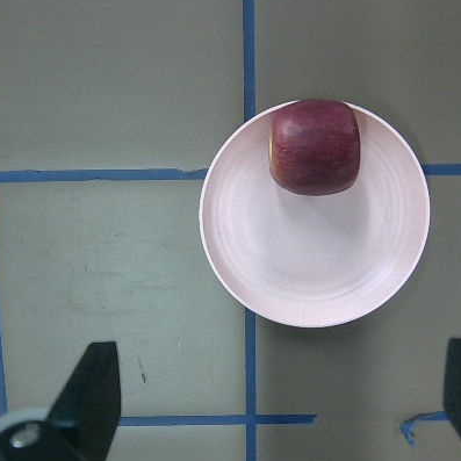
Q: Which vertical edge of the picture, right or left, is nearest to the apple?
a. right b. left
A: a
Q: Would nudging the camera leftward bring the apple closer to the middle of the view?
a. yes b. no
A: b
